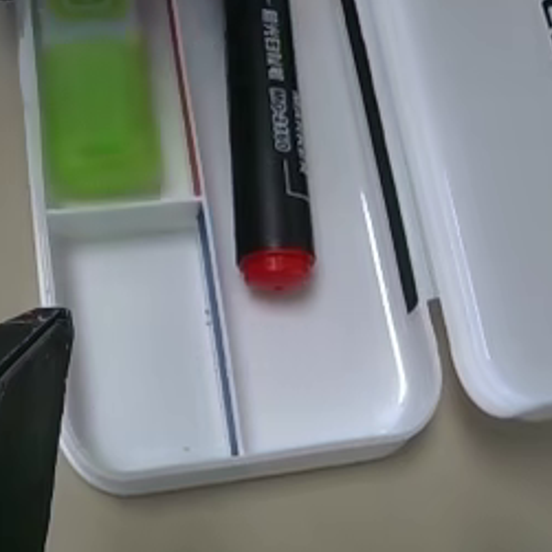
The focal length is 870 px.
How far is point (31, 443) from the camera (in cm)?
10.7
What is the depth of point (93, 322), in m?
0.207
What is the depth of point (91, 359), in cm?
20.4
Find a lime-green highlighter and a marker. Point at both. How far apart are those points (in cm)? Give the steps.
Lime-green highlighter: at (93, 60), depth ≈ 20.6 cm
Marker: at (273, 234), depth ≈ 19.7 cm
Offset in the image plane ≈ 6.0 cm
Depth offset = 20.6 − 19.7 = 0.9 cm
Distance = √(offset in the image plane² + depth offset²) = √(6.0² + 0.9²) = 6.1 cm
